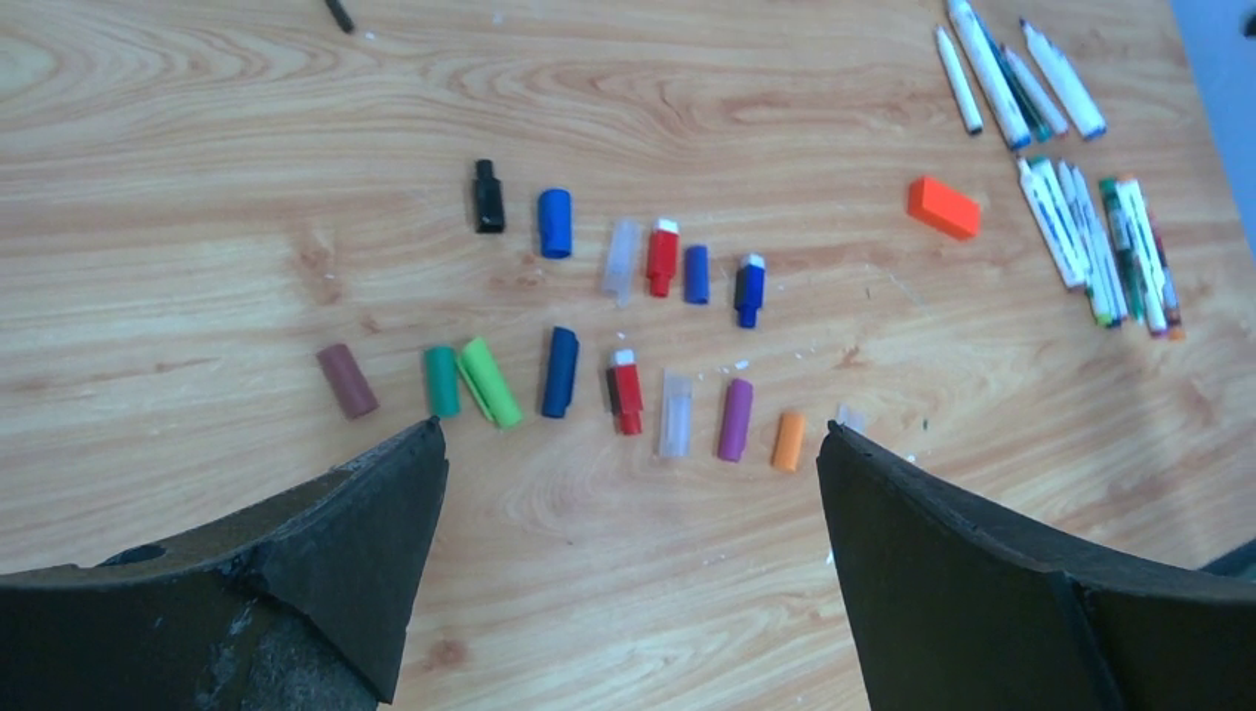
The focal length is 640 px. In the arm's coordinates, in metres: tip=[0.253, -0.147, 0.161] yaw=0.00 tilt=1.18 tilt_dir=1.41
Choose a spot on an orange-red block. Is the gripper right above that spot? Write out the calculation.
Orange-red block: at (944, 208)
Spot straight below the gripper: (507, 479)
Offset right in the picture ~ 0.268 m
Offset up in the picture ~ 0.184 m
Picture right, in the arm's axes = (cos(yaw), sin(yaw)) = (cos(0.00), sin(0.00)) = (1.000, 0.000)
Picture up, in the arm's axes = (-sin(yaw), cos(yaw)) = (0.000, 1.000)
Move = offset right * picture right + offset up * picture up = 0.268 * (1.000, 0.000) + 0.184 * (0.000, 1.000) = (0.268, 0.184) m
New position = tip + move = (0.253, -0.147) + (0.268, 0.184) = (0.521, 0.037) m
Length of the move = sqrt(0.268**2 + 0.184**2) = 0.325 m
Lined up (within 0.02 m)? 0.325 >= 0.02, so no
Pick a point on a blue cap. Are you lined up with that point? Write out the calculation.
Blue cap: at (556, 199)
Spot straight below the gripper: (507, 479)
Offset right in the picture ~ 0.011 m
Offset up in the picture ~ 0.131 m
Picture right, in the arm's axes = (cos(yaw), sin(yaw)) = (cos(0.00), sin(0.00)) = (1.000, 0.000)
Picture up, in the arm's axes = (-sin(yaw), cos(yaw)) = (0.000, 1.000)
Move = offset right * picture right + offset up * picture up = 0.011 * (1.000, 0.000) + 0.131 * (0.000, 1.000) = (0.011, 0.131) m
New position = tip + move = (0.253, -0.147) + (0.011, 0.131) = (0.264, -0.016) m
Length of the move = sqrt(0.011**2 + 0.131**2) = 0.131 m
Lined up (within 0.02 m)? 0.131 >= 0.02, so no
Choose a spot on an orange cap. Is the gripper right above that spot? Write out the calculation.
Orange cap: at (791, 433)
Spot straight below the gripper: (507, 479)
Offset right in the picture ~ 0.148 m
Offset up in the picture ~ 0.030 m
Picture right, in the arm's axes = (cos(yaw), sin(yaw)) = (cos(0.00), sin(0.00)) = (1.000, 0.000)
Picture up, in the arm's axes = (-sin(yaw), cos(yaw)) = (0.000, 1.000)
Move = offset right * picture right + offset up * picture up = 0.148 * (1.000, 0.000) + 0.030 * (0.000, 1.000) = (0.148, 0.030) m
New position = tip + move = (0.253, -0.147) + (0.148, 0.030) = (0.401, -0.117) m
Length of the move = sqrt(0.148**2 + 0.030**2) = 0.151 m
Lined up (within 0.02 m)? 0.151 >= 0.02, so no
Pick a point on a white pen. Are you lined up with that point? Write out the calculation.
White pen: at (953, 65)
Spot straight below the gripper: (507, 479)
Offset right in the picture ~ 0.297 m
Offset up in the picture ~ 0.305 m
Picture right, in the arm's axes = (cos(yaw), sin(yaw)) = (cos(0.00), sin(0.00)) = (1.000, 0.000)
Picture up, in the arm's axes = (-sin(yaw), cos(yaw)) = (0.000, 1.000)
Move = offset right * picture right + offset up * picture up = 0.297 * (1.000, 0.000) + 0.305 * (0.000, 1.000) = (0.297, 0.305) m
New position = tip + move = (0.253, -0.147) + (0.297, 0.305) = (0.550, 0.158) m
Length of the move = sqrt(0.297**2 + 0.305**2) = 0.426 m
Lined up (within 0.02 m)? 0.426 >= 0.02, so no
